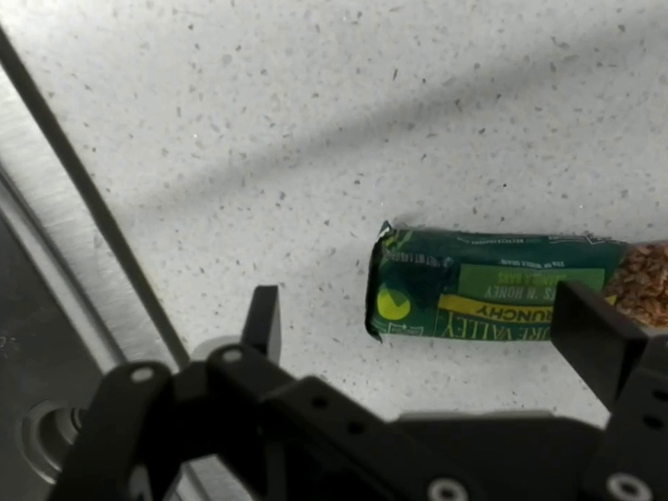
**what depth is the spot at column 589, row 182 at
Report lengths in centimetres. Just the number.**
19.9

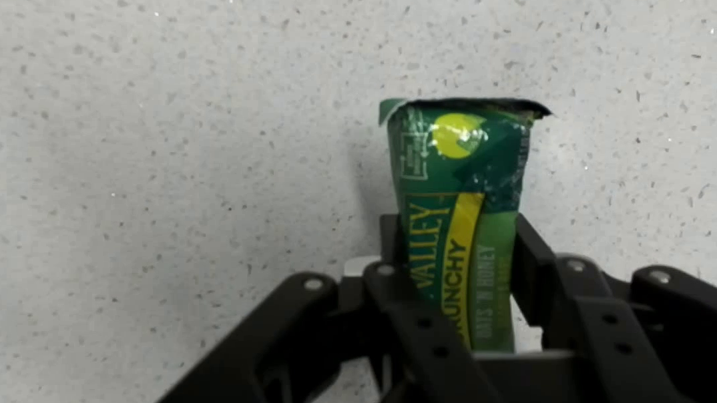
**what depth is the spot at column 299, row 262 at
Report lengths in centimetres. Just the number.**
21.6

